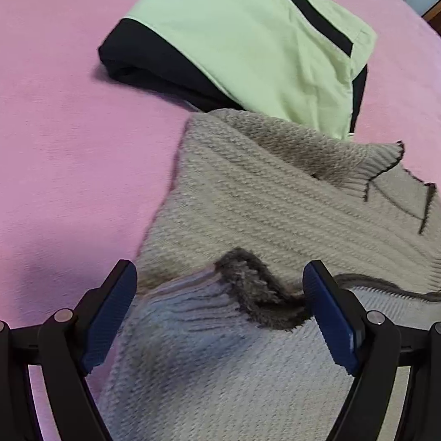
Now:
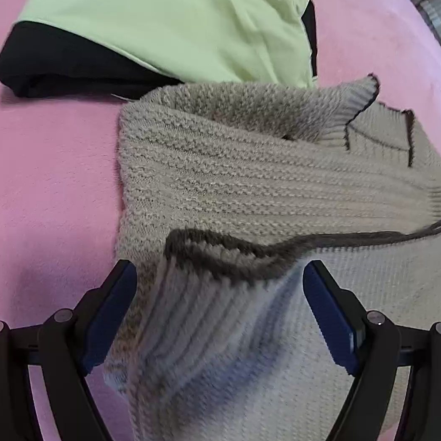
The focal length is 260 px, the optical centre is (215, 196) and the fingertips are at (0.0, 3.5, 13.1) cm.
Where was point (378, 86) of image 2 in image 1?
[403, 152]
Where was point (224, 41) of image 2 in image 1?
[285, 85]
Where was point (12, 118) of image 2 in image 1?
[100, 92]
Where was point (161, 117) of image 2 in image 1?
[221, 131]
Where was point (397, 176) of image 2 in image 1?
[403, 236]
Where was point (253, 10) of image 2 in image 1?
[315, 64]
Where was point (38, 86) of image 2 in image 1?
[130, 75]
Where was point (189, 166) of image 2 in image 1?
[232, 174]
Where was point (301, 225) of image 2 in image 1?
[305, 246]
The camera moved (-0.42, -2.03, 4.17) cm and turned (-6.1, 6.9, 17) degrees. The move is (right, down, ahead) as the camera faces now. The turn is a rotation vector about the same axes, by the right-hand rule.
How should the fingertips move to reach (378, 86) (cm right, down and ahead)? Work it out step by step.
Same point in image 1: (403, 152)
Lens distortion: too large to triangulate
Depth by eye ≈ 19.9 cm
Right of the camera ≈ 15.8 cm
Down from the camera ≈ -10.7 cm
From the fingertips = (right, down, depth) - fingertips = (15.8, -10.7, 19.9) - (0.0, 3.5, 13.1) = (15.8, -14.2, 6.8) cm
Between the fingers? no
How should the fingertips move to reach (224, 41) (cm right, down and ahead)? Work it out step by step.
Same point in image 1: (285, 85)
Lens distortion: too large to triangulate
Depth by eye ≈ 17.9 cm
Right of the camera ≈ 0.7 cm
Down from the camera ≈ -12.3 cm
From the fingertips = (right, down, depth) - fingertips = (0.7, -12.3, 17.9) - (0.0, 3.5, 13.1) = (0.7, -15.8, 4.8) cm
Between the fingers? no
